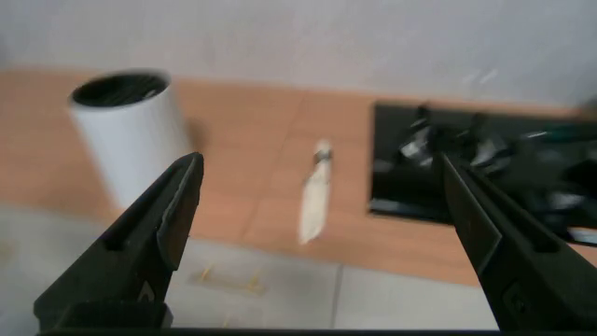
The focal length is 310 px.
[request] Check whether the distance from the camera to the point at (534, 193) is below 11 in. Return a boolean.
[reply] False
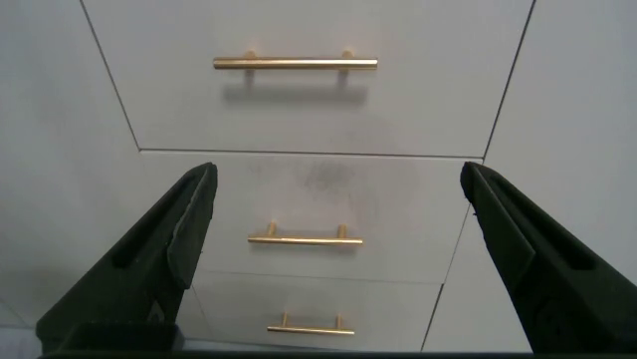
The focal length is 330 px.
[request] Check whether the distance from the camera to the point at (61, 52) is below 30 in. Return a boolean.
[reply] True
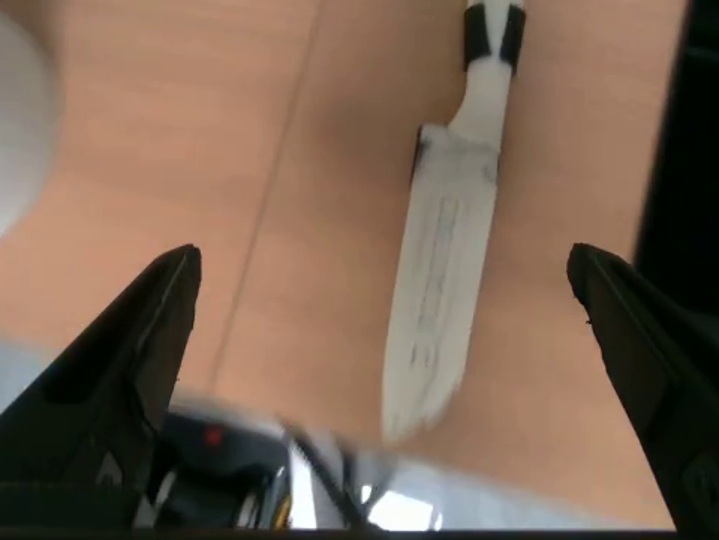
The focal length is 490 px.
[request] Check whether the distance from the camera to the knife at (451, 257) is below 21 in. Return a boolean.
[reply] True
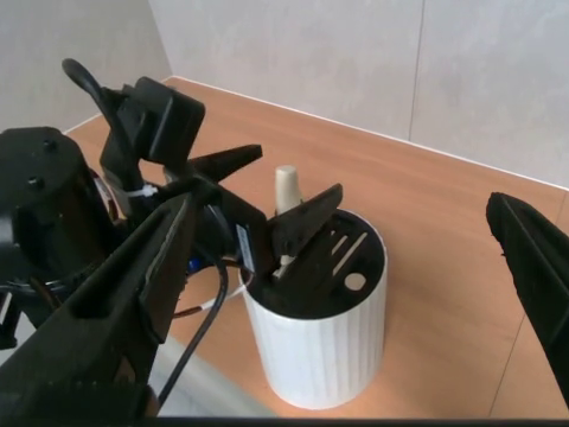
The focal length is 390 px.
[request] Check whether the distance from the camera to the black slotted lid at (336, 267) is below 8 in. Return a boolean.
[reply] False
